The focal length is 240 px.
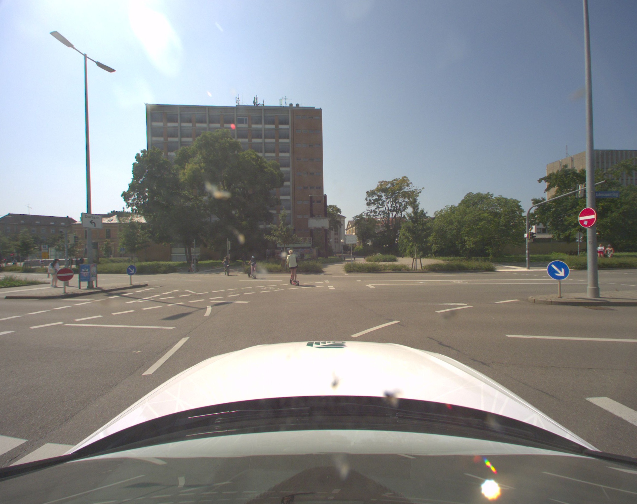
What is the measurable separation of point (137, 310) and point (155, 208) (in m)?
28.9

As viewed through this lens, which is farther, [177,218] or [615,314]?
[177,218]

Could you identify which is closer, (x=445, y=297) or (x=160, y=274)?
(x=445, y=297)

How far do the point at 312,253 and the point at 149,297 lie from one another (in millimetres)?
24815

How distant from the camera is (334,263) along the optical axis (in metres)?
30.4

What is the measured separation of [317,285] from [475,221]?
20.4 metres

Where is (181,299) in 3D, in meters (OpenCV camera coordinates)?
(-5.35, 1.83, 9.02)

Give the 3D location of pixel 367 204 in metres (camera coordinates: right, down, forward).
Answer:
(9.44, -9.53, 50.20)

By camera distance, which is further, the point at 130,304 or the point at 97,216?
the point at 97,216

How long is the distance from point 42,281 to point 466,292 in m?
25.6

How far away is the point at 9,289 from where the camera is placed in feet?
44.6

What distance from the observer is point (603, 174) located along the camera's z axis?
30.0 metres

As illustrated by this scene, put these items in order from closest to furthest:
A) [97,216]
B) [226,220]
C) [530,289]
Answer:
[530,289] < [97,216] < [226,220]

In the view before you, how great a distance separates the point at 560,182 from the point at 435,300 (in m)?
34.7

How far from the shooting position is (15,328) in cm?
540

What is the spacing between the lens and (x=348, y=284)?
12.7m

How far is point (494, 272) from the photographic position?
62.5 ft

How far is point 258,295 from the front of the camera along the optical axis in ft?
31.2

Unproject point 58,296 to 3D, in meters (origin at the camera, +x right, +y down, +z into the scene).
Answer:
(-11.40, 1.95, 10.26)

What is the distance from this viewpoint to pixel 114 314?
667 centimetres

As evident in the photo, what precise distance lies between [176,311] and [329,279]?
1010cm

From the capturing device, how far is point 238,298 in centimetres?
893

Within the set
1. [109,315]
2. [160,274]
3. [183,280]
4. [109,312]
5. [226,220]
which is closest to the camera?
[109,315]
